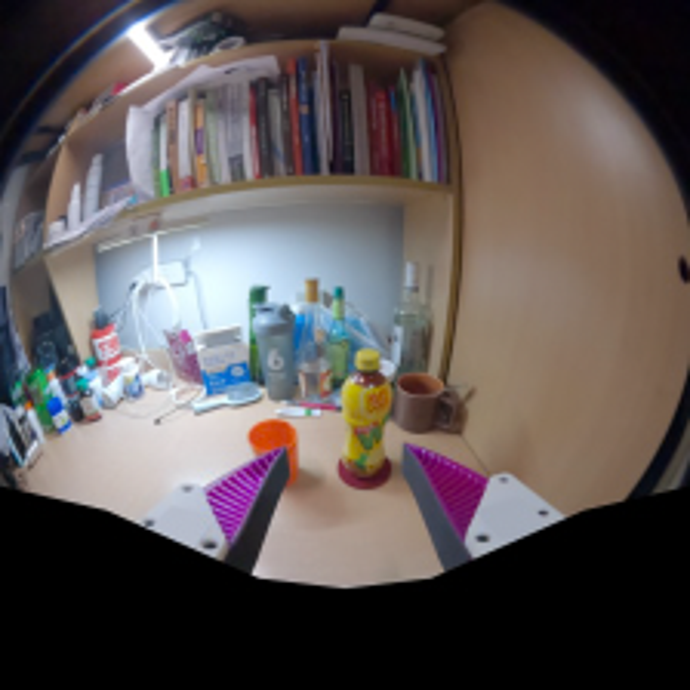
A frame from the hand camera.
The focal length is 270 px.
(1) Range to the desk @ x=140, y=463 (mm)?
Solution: 364 mm
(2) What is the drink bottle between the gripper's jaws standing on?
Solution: A dark red coaster
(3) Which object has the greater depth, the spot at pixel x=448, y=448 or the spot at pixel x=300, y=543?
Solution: The spot at pixel x=448, y=448
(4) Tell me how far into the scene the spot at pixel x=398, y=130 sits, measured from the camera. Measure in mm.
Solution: 388 mm
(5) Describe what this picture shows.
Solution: A gripper with purple-ribbed fingers reaches toward a cluttered wooden desk with bottles, cups and cables, below a shelf full of books.
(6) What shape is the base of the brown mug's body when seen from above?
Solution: Round
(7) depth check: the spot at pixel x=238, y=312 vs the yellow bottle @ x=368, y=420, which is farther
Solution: The spot at pixel x=238, y=312
